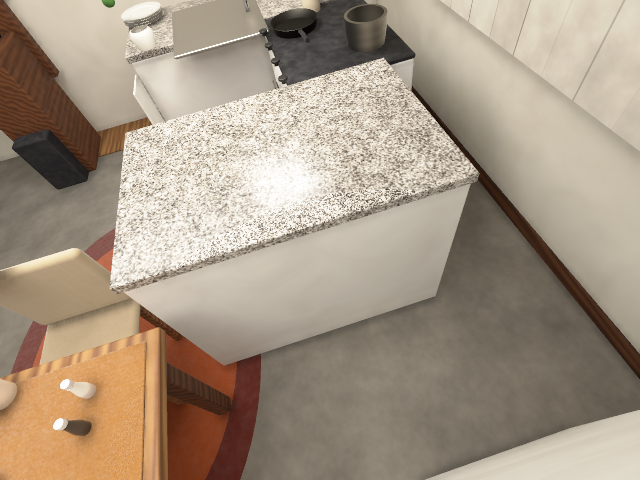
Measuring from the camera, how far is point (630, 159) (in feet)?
4.169

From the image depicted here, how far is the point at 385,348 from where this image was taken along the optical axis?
174.2 centimetres

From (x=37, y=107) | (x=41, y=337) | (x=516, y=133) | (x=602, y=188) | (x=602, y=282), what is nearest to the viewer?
(x=602, y=188)

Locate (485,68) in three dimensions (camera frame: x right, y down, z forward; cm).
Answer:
(91.7, -95.1, 189.5)

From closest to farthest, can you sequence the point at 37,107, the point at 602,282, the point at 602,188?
the point at 602,188 < the point at 602,282 < the point at 37,107

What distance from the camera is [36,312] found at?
4.644 ft

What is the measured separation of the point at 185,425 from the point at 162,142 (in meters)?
1.330

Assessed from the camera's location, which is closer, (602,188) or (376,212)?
(376,212)

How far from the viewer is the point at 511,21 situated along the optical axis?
139.7 cm

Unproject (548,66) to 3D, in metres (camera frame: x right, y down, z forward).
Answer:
(0.862, -0.655, 1.291)

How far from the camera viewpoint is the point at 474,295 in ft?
6.022

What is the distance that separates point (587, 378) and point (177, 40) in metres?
2.717

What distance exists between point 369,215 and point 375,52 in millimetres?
950

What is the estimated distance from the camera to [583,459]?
45.4 cm

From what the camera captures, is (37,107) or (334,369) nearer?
(334,369)

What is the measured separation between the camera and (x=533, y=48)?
1.332m

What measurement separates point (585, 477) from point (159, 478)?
92.8 cm

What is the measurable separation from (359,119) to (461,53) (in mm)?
1197

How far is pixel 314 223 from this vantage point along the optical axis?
3.538 feet

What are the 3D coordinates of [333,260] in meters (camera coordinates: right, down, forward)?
(0.051, 0.077, 1.287)

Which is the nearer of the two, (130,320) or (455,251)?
(130,320)

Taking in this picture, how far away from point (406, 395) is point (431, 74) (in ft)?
7.083

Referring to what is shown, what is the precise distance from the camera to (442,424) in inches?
59.82
